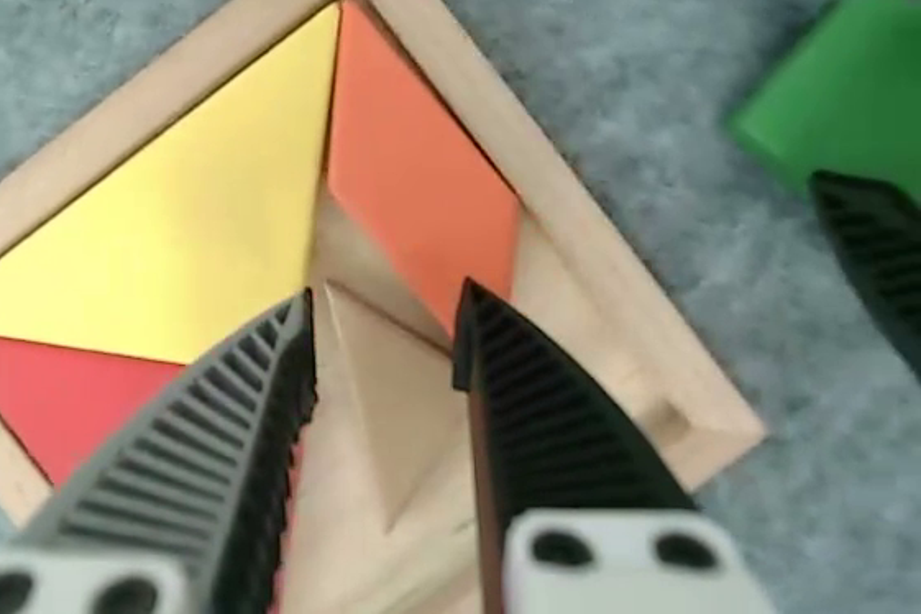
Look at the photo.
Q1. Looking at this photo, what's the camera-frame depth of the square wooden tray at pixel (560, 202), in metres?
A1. 0.130 m.

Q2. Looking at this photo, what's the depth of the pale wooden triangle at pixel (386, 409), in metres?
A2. 0.132 m.

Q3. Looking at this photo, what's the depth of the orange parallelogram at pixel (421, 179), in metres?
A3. 0.128 m.

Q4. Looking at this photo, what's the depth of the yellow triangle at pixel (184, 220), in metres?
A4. 0.127 m.

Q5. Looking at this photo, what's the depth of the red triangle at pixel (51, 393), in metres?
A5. 0.130 m.

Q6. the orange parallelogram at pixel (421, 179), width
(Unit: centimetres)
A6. 2.4 cm.

